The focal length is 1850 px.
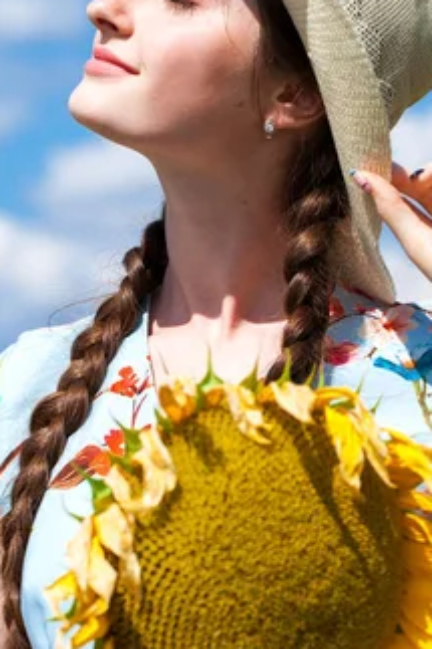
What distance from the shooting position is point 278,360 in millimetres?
2969

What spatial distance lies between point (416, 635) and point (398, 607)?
4 centimetres

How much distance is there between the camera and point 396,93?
3.19 m

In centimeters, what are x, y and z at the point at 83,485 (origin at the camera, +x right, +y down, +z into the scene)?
(-21, 26, 298)

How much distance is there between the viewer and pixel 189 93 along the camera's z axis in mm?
2940

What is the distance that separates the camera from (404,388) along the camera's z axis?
3.02 meters

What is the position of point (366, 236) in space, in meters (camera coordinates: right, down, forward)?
(0.25, -0.15, 3.10)

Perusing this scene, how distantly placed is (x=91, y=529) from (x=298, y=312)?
1161mm

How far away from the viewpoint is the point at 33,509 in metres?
2.99

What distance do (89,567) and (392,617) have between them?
1.20ft

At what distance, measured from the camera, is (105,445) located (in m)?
3.03

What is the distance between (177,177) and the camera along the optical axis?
3091mm

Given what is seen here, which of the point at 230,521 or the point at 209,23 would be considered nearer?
the point at 230,521

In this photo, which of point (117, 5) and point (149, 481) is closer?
point (149, 481)

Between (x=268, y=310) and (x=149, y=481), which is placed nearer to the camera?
(x=149, y=481)

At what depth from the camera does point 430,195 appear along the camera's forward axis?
3.06 metres

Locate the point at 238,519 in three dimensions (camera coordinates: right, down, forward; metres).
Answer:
(0.02, 0.20, 1.93)

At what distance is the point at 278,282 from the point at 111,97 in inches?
19.1

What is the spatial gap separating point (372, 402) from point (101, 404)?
48 cm

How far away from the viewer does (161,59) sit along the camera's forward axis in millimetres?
2934

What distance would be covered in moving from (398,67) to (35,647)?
3.77ft
